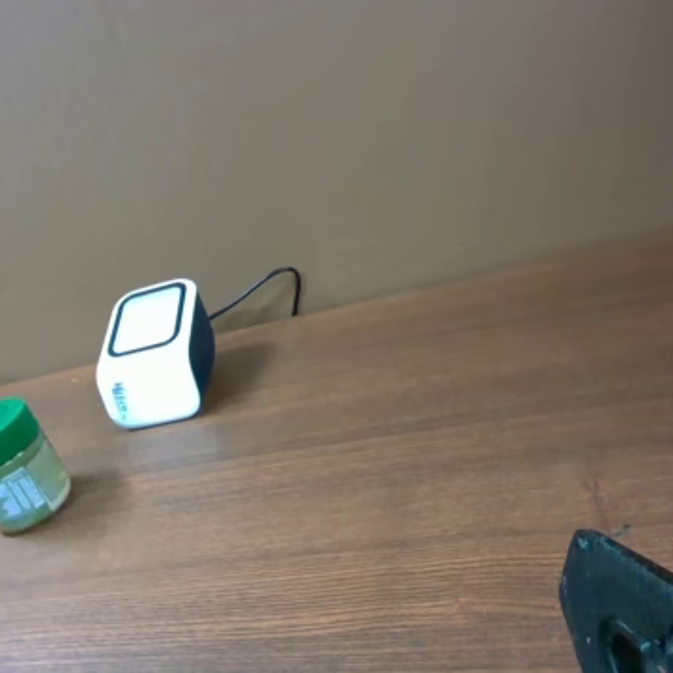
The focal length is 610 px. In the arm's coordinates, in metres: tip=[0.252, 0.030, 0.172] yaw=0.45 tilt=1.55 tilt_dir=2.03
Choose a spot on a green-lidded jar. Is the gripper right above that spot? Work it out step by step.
Green-lidded jar: at (0, 451)
Where the gripper would land: below the picture
Offset right in the picture ≈ -0.241 m
Offset up in the picture ≈ 0.276 m
Picture right, in the arm's axes = (cos(yaw), sin(yaw)) = (cos(0.45), sin(0.45)) = (0.900, 0.435)
Picture up, in the arm's axes = (-sin(yaw), cos(yaw)) = (-0.435, 0.900)
Move = offset right × picture right + offset up × picture up = -0.241 × (0.900, 0.435) + 0.276 × (-0.435, 0.900) = (-0.337, 0.144) m
New position = tip + move = (0.252, 0.030) + (-0.337, 0.144) = (-0.085, 0.174) m
Distance to move = √((-0.337)² + 0.144²) = 0.366 m
Lined up (within 0.02 m)? 0.366 ≥ 0.02, so no
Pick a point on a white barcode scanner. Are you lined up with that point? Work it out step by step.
White barcode scanner: at (157, 344)
Where the gripper would land: below the picture
Offset right in the picture ≈ -0.145 m
Offset up in the picture ≈ 0.396 m
Picture right, in the arm's axes = (cos(yaw), sin(yaw)) = (cos(0.45), sin(0.45)) = (0.900, 0.435)
Picture up, in the arm's axes = (-sin(yaw), cos(yaw)) = (-0.435, 0.900)
Move = offset right × picture right + offset up × picture up = -0.145 × (0.900, 0.435) + 0.396 × (-0.435, 0.900) = (-0.303, 0.293) m
New position = tip + move = (0.252, 0.030) + (-0.303, 0.293) = (-0.051, 0.323) m
Distance to move = √((-0.303)² + 0.293²) = 0.421 m
Lined up (within 0.02 m)? 0.421 ≥ 0.02, so no
